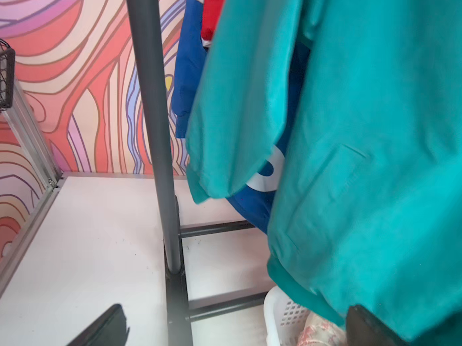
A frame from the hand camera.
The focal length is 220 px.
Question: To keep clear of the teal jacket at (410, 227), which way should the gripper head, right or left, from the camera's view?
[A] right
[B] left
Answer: [B] left

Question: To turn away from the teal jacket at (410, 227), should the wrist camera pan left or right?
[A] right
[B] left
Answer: [B] left

